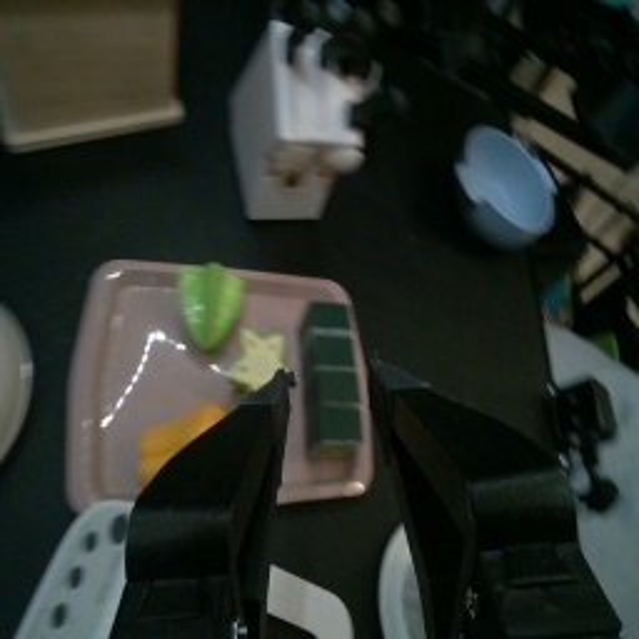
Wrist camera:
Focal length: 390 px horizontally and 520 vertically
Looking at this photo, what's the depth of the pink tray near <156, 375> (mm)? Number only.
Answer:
343
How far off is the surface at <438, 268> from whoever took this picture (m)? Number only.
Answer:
0.53
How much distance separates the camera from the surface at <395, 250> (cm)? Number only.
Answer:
51
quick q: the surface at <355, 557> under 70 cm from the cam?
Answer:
yes
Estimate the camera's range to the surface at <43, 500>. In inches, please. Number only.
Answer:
11
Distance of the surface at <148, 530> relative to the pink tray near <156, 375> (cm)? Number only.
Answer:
30
